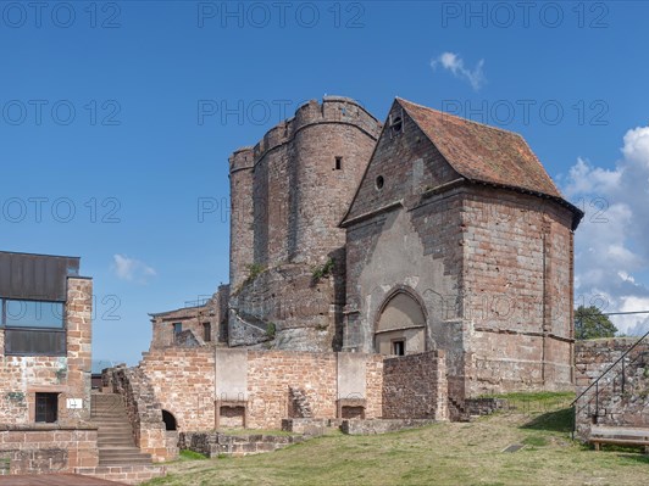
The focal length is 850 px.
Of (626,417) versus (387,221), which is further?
(387,221)

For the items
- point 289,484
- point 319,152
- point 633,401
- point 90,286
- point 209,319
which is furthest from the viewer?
point 209,319

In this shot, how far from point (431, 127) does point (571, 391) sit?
10.8 m

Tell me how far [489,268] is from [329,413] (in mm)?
7331

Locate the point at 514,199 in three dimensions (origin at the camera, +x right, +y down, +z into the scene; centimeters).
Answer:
(672, -156, 3034)

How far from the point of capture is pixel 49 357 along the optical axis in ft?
76.5

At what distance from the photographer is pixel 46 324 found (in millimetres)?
23498

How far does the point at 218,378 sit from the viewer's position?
26.9 meters

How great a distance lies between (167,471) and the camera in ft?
64.6

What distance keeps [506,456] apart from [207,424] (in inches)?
448

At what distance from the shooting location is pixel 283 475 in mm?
17603

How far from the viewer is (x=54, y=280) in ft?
77.7

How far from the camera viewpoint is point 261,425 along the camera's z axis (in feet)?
90.2

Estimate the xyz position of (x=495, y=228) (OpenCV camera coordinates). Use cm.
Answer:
(593, -51, 2961)

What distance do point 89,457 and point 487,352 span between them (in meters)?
14.1

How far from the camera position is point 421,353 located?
1123 inches

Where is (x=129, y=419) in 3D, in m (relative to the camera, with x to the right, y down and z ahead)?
(-5.37, 4.88, 23.55)

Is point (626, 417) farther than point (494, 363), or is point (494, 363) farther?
point (494, 363)

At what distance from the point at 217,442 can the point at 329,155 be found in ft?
76.9

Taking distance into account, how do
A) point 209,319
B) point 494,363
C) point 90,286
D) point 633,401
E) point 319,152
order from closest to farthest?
point 633,401
point 90,286
point 494,363
point 319,152
point 209,319

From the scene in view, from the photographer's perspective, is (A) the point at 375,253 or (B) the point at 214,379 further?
(A) the point at 375,253

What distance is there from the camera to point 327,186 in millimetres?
43440

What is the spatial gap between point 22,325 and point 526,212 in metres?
17.4
